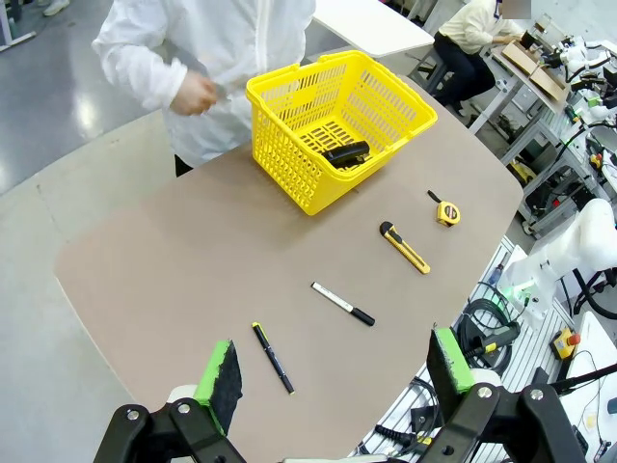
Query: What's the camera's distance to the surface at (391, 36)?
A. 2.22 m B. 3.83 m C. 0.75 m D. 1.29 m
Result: D
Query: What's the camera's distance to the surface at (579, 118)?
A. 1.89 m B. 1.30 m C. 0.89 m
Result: A
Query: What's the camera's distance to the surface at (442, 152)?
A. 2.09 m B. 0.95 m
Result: B
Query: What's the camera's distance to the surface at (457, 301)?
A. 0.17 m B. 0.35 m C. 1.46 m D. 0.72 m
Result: D
